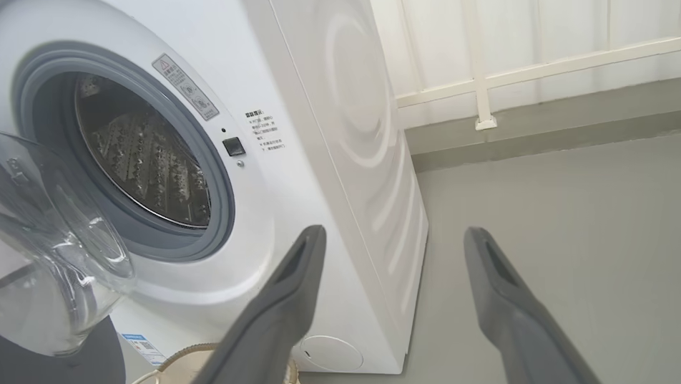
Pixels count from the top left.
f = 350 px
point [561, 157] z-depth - 38.2 in
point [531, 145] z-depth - 40.9 in
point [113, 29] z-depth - 15.3 in
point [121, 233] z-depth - 23.2 in
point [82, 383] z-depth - 15.1 in
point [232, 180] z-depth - 18.2 in
